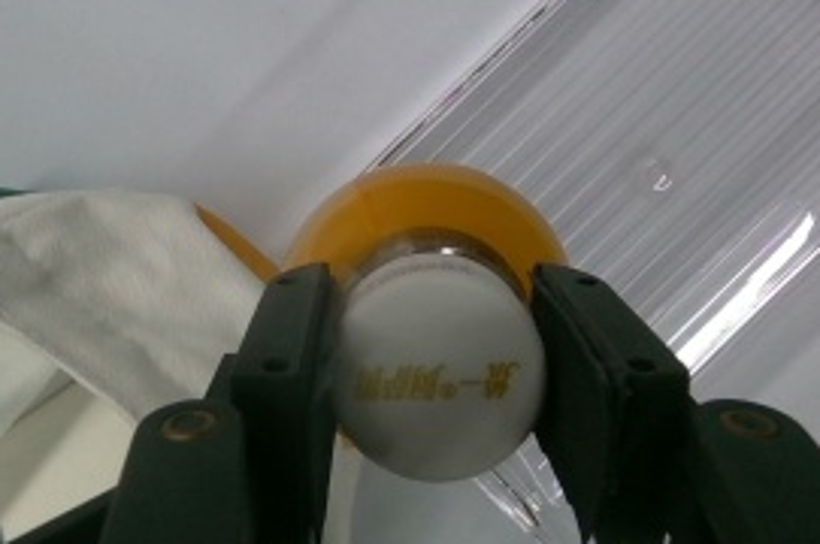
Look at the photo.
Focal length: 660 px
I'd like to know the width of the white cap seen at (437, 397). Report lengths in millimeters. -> Roughly 28 mm.
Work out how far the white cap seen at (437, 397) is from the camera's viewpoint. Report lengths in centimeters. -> Roughly 9.1 cm.
